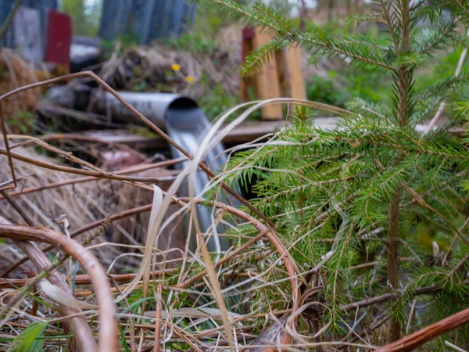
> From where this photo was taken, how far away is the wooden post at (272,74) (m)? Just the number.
3.471
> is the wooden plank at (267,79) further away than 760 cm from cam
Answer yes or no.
no
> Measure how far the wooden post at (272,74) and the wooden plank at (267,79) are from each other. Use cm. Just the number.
3.7
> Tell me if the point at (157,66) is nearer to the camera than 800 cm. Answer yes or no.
yes
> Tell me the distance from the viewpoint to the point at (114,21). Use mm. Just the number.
4424
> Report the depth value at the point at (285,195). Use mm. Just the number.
1822
